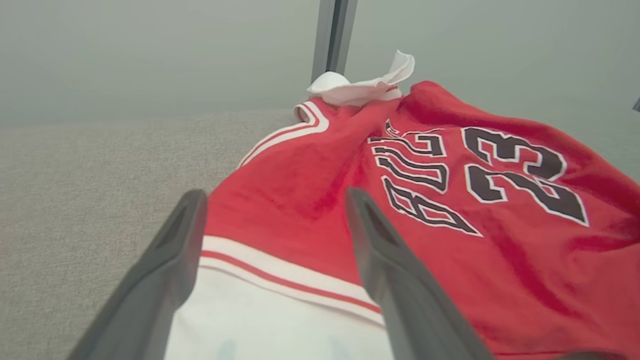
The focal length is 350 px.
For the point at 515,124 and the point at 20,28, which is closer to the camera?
the point at 515,124

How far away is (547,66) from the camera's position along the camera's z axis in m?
0.850

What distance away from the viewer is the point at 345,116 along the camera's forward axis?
0.289 meters

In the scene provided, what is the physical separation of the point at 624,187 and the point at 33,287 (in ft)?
1.211

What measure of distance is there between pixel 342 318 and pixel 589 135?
0.419 m

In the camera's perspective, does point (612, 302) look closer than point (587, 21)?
Yes

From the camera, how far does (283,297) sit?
16.5 cm

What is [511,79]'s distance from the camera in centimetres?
83.8

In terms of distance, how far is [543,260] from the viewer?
20.1 centimetres

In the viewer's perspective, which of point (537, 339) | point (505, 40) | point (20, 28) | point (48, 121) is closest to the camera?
point (537, 339)

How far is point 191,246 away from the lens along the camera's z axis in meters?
0.081

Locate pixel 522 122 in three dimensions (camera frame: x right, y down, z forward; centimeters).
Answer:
(16.6, -4.7, 30.1)

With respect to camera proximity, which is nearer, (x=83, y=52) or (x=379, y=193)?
(x=379, y=193)

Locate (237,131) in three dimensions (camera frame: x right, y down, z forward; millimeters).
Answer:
(-77, -45, 321)

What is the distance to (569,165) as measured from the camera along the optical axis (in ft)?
0.903

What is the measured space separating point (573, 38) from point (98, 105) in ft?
3.293

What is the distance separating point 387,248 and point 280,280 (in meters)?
0.100

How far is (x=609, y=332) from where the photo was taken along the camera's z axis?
0.566 ft

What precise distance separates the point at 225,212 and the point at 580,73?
103.2 cm

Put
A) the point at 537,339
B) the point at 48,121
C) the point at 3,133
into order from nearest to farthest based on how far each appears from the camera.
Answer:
the point at 537,339 < the point at 3,133 < the point at 48,121

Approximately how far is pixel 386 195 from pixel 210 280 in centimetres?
12.0

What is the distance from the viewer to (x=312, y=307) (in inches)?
6.41

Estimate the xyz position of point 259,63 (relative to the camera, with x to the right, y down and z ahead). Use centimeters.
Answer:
(-10.6, -20.7, 60.9)
